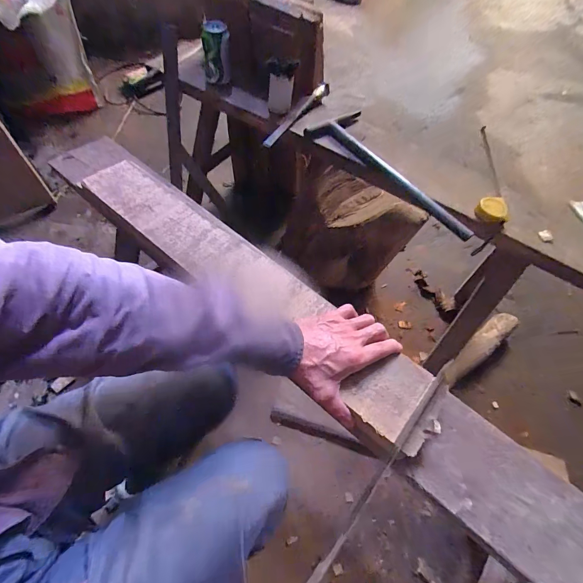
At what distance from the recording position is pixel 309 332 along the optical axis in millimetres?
409

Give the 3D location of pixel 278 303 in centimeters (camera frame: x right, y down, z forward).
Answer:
(-2.1, 1.8, 46.2)

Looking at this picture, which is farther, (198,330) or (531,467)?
(531,467)

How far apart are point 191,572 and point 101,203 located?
0.529 meters

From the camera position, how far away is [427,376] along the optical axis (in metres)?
0.428

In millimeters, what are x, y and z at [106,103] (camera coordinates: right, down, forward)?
(-838, -842, 1412)

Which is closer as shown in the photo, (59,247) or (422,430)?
(59,247)

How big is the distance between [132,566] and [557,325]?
1.368 m

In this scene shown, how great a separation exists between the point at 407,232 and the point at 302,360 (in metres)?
0.621

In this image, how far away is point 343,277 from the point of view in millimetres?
1024

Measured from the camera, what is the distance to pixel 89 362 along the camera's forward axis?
0.283 m

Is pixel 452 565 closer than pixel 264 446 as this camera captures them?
No

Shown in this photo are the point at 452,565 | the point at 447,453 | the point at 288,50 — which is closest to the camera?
the point at 447,453

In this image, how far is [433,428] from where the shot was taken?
1.286ft

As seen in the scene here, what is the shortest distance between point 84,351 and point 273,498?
25.2cm

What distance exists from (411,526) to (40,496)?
2.565 ft

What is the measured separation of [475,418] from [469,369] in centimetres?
56.7

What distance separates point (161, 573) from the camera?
292 millimetres

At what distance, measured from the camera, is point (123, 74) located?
147.5 centimetres

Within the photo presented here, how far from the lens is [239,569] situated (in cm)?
31.3

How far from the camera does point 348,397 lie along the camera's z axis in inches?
16.05

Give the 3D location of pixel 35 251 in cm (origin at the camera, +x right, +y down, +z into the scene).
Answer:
(-20.8, -3.2, 24.8)

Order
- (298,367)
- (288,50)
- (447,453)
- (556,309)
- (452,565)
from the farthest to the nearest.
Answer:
(556,309) > (288,50) > (452,565) > (447,453) > (298,367)
